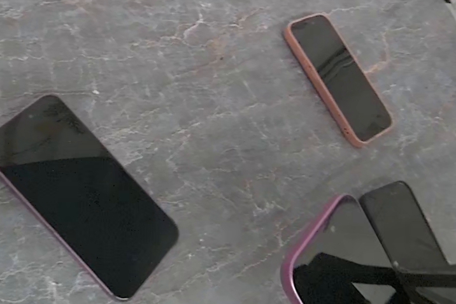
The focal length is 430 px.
Q: After flipping this image so left swaps with right, is the black phone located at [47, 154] on the right or left?
A: Right.
Q: Swinging the camera right or left would put the purple phone case located at [323, 215] closer to the centre of view. Which is it?
A: Right.
